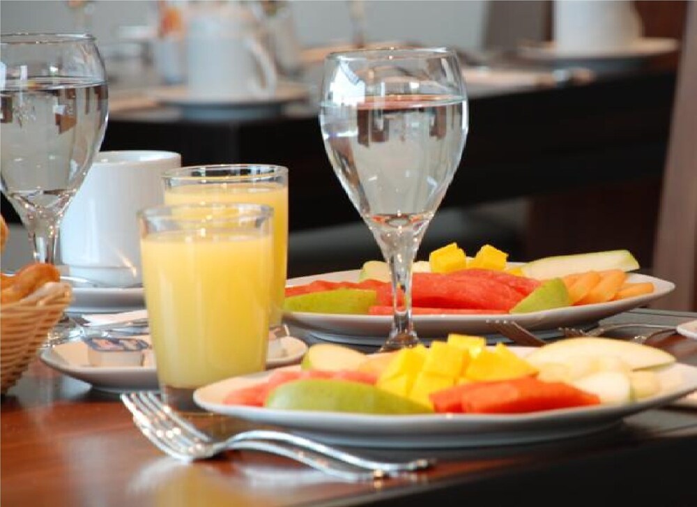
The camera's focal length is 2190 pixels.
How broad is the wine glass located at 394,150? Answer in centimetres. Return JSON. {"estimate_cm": 7.6}
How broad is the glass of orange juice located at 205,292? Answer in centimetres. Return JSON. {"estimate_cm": 6.7}
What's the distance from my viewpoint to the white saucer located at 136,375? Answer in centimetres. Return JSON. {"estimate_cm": 121.1}
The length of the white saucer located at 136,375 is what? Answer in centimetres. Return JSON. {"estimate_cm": 14.3}
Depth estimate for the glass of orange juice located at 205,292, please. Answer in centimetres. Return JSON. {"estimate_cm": 115.5}
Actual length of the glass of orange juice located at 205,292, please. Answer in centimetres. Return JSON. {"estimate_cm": 11.0}
